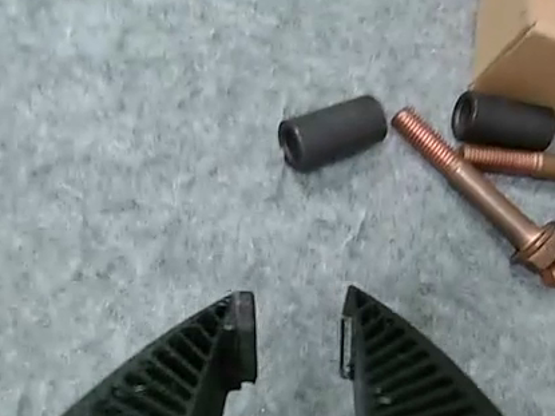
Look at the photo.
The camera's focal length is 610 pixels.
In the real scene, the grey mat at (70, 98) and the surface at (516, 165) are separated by 16.5 cm, point to point.
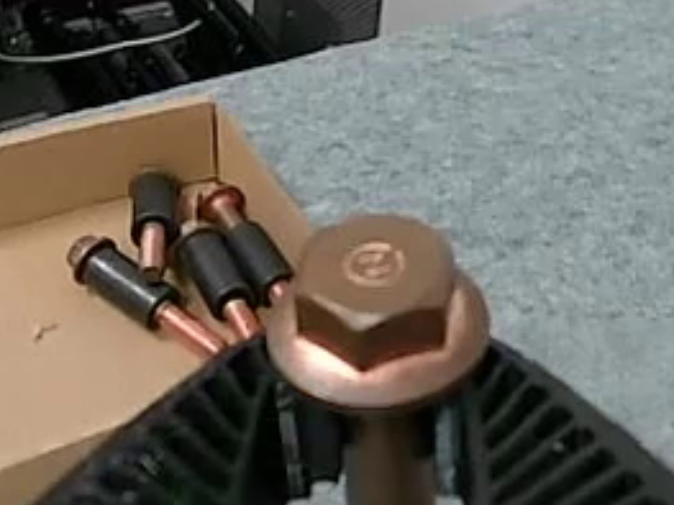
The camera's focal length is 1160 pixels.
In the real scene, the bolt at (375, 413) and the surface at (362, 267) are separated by 1.5 cm, point to point.
